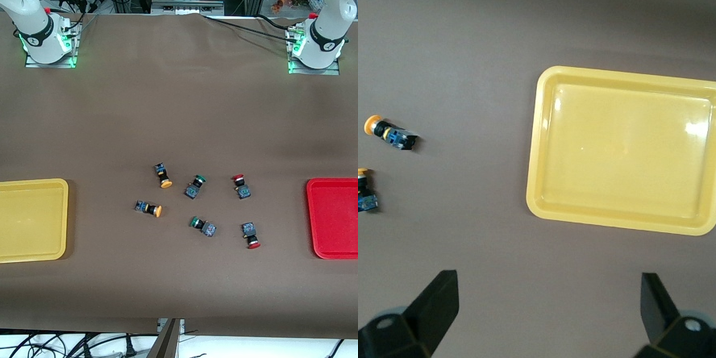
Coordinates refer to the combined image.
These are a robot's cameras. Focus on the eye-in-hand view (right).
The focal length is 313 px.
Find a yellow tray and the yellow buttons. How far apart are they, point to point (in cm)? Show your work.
Yellow tray: pixel (630, 151), depth ≈ 55.8 cm
Yellow buttons: pixel (359, 188), depth ≈ 56.0 cm
Offset in the image plane ≈ 49.4 cm
Depth offset = 56.0 − 55.8 = 0.2 cm
Total distance = √(offset in the image plane² + depth offset²) = √(49.4² + 0.2²) = 49.4 cm
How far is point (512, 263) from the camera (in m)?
0.581
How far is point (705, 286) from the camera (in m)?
0.566
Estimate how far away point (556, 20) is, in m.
0.553
